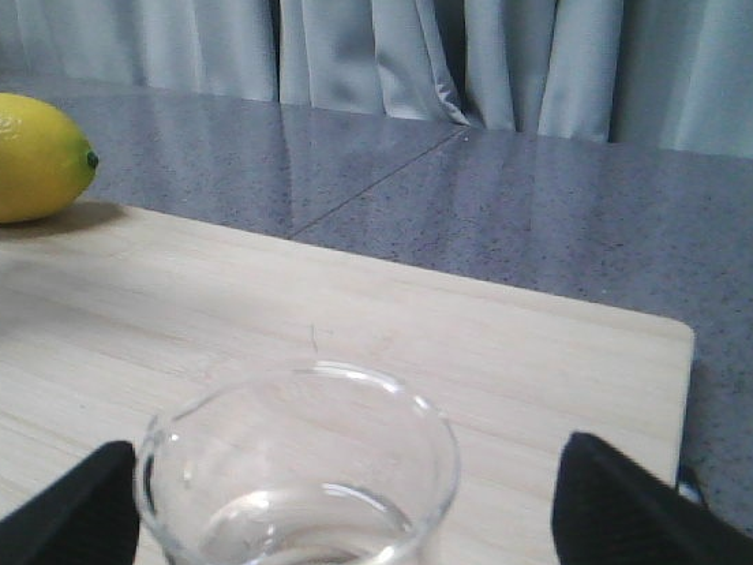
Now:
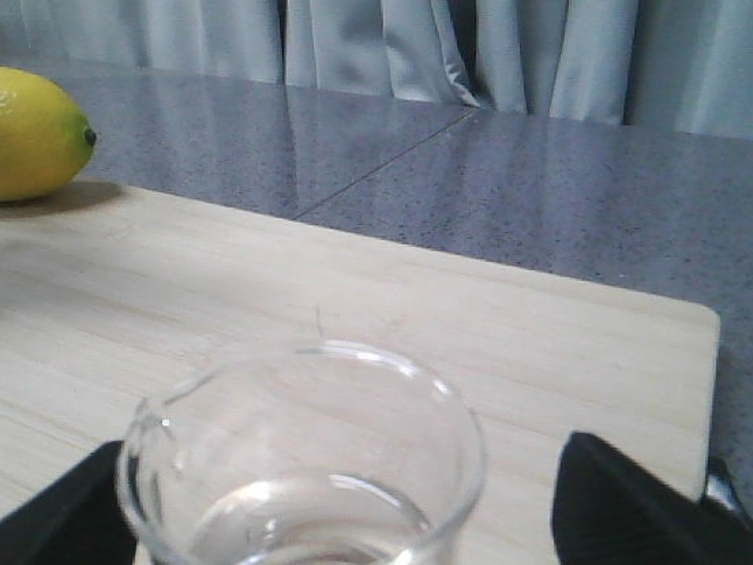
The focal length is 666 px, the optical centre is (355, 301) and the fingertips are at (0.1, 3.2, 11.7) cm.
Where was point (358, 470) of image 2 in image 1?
[349, 479]
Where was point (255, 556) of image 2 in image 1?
[256, 559]
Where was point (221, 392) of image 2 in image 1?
[223, 408]
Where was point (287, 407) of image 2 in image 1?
[283, 421]
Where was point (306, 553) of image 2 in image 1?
[301, 556]
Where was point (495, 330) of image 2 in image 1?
[481, 346]
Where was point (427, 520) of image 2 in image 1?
[410, 523]
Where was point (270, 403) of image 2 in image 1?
[268, 418]
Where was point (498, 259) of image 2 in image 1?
[486, 277]
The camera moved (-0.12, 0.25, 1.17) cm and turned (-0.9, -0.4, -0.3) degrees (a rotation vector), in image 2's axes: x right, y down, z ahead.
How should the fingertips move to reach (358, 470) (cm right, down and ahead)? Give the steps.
In image 1: (349, 479)
Lens distortion: small
With the camera's turn undone = (349, 479) rotated by (0.9, 0.4, 0.3) degrees = (353, 468)
Disparity in x = 353 − 358 = -5 px, too small to triangulate
Depth by eye ≈ 11.3 cm
Right of the camera = (x − centre x) × depth / focal length = (358 − 355) × 11.3 / 666 = 0.1 cm
Down from the camera = (y − centre y) × depth / focal length = (470 − 301) × 11.3 / 666 = 2.9 cm
From the fingertips = (right, down, depth) − fingertips = (0.1, 2.9, 11.3) − (0.1, 3.2, 11.7) = (0.0, -0.3, -0.4) cm
Between the fingers? yes
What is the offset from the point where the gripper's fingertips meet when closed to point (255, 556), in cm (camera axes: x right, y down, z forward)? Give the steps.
In image 1: (256, 559)
Lens distortion: small
With the camera's turn undone = (256, 559) rotated by (0.9, 0.4, 0.3) degrees = (260, 546)
Disparity in y = 546 − 556 = -10 px
Pixels from centre = 546 − 301 = 245 px
Depth = (focal length × move down − pixels from centre × move ahead) / disparity = (666 × 0.25 − 245 × 1.17) / (-10) = (166.5 − 286.65) / (-10) = -120.15 / (-10) = 12.0 cm
Right of the camera = (x − centre x) × depth / focal length = (255 − 355) × 12.0 / 666 = -1.8 cm
Down from the camera = (y − centre y) × depth / focal length = (556 − 301) × 12.0 / 666 = 4.6 cm
From the fingertips = (right, down, depth) − fingertips = (-1.8, 4.6, 12.0) − (0.1, 3.2, 11.7) = (-1.9, 1.4, 0.3) cm
Between the fingers? maybe
